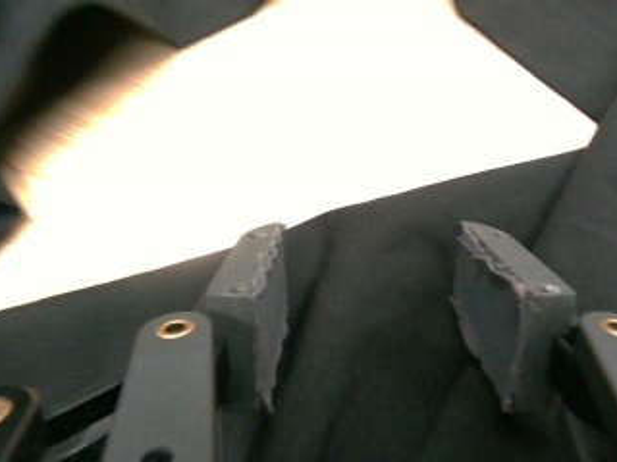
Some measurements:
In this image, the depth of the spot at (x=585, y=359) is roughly 6cm.
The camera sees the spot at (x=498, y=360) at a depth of 8cm.
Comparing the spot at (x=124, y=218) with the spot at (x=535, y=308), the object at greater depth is the spot at (x=124, y=218).
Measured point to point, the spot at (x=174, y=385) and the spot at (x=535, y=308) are 6cm apart.
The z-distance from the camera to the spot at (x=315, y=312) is 12cm.
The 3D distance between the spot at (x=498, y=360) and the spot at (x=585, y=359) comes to 2cm.
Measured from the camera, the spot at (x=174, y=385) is 6cm away.
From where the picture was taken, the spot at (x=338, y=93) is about 16cm away.
